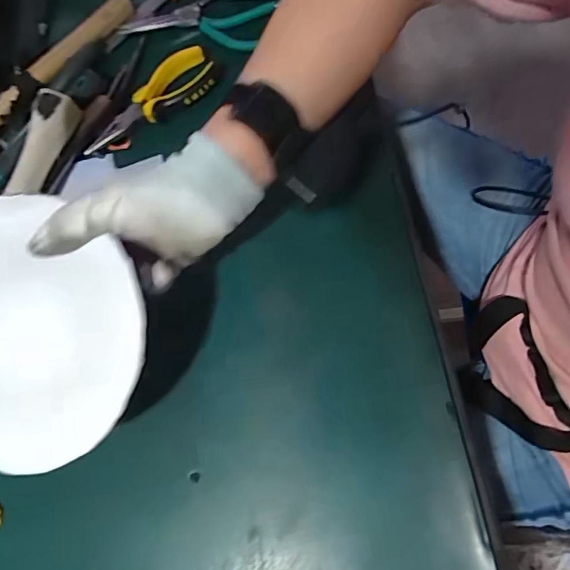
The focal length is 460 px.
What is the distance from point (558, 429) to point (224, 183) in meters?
0.397

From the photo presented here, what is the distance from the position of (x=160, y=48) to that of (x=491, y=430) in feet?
1.872

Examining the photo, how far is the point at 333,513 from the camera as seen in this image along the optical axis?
0.355 metres

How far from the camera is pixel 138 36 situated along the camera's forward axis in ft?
1.655

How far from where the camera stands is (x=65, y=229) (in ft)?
1.016

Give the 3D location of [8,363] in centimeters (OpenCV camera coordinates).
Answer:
(-20.3, 5.9, 34.4)

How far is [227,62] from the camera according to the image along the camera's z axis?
47.9 centimetres

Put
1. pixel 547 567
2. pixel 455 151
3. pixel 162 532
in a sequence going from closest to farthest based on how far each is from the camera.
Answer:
pixel 162 532 < pixel 455 151 < pixel 547 567

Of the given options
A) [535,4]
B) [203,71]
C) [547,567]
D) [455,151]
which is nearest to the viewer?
[535,4]

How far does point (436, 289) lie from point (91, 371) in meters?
0.899

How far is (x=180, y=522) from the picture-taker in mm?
365

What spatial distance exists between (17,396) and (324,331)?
242 mm

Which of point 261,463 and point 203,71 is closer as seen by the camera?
point 261,463

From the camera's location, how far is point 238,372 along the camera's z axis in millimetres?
394

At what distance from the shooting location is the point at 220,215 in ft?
1.061

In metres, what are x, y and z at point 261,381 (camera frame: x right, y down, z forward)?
(-0.020, 0.085, 0.394)

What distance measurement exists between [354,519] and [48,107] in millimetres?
456

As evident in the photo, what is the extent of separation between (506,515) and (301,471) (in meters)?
0.315

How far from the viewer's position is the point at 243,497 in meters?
0.365

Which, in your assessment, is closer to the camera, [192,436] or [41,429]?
[41,429]

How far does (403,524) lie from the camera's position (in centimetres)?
34.6

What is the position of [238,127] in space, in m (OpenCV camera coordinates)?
(-0.030, -0.103, 0.310)
